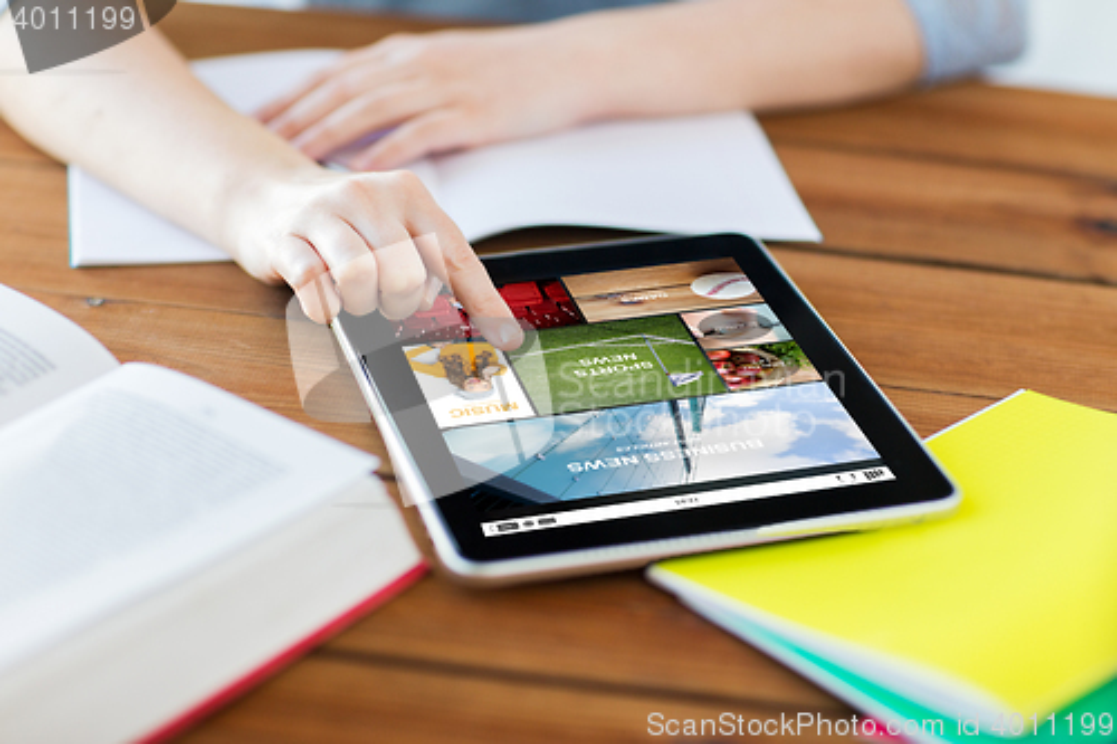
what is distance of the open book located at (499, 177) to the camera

Roughly 25.6 inches.

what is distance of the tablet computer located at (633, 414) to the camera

Roughly 19.2 inches.

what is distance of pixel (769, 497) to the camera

Roughly 18.1 inches.

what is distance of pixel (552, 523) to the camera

Roughly 17.7 inches.

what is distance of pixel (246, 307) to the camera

Roughly 22.3 inches.

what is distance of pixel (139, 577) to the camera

Roughly 15.8 inches.

